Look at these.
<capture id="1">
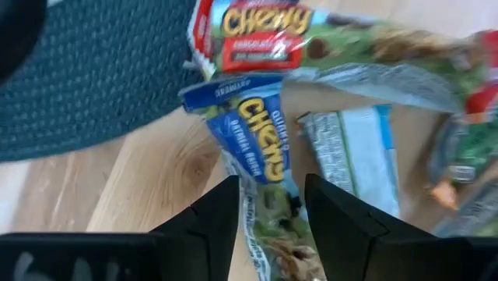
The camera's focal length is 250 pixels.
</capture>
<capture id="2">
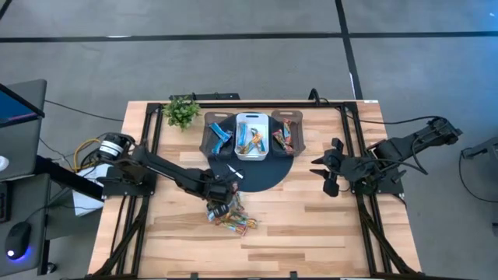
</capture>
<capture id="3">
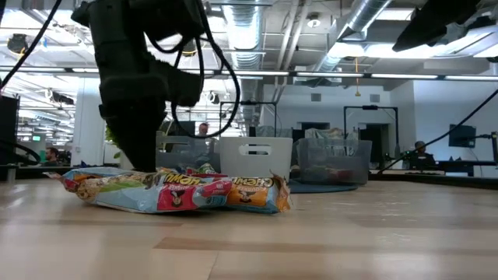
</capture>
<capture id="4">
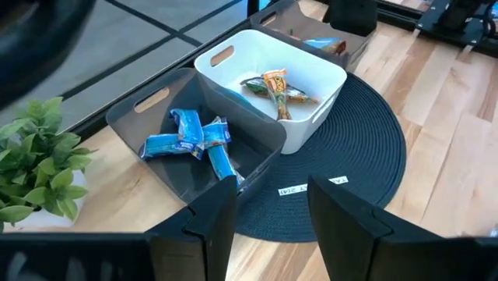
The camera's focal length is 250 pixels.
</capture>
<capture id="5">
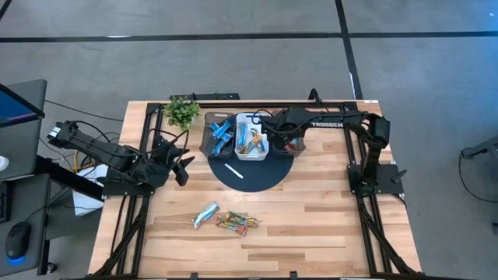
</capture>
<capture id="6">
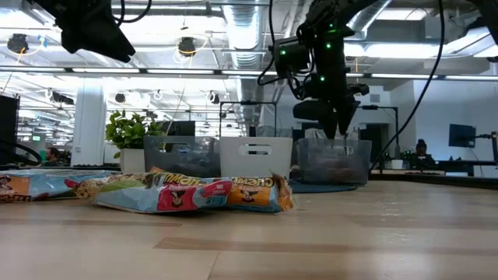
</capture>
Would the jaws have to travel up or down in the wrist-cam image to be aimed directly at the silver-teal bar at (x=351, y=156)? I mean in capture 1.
Up
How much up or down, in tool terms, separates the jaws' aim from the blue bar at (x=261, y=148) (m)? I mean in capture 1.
0.021 meters up
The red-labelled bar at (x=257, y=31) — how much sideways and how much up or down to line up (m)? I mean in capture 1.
0.008 meters to the left; 0.062 meters up
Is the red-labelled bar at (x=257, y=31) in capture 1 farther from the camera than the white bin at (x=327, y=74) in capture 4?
No
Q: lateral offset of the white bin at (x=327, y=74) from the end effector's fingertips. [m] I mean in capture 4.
0.105 meters to the right
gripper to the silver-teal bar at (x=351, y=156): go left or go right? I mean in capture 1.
Right
